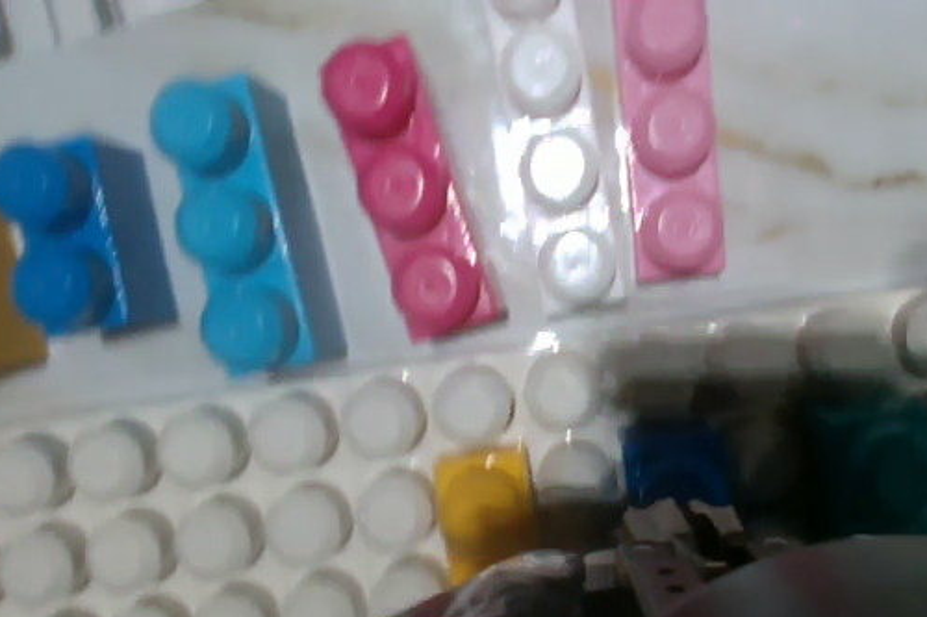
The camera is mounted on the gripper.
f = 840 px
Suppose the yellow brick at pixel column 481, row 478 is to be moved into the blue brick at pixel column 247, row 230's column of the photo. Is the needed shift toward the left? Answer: yes
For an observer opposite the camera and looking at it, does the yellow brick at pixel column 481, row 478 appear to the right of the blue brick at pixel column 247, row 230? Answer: no
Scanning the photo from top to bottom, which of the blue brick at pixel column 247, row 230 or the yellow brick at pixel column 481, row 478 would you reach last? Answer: the yellow brick
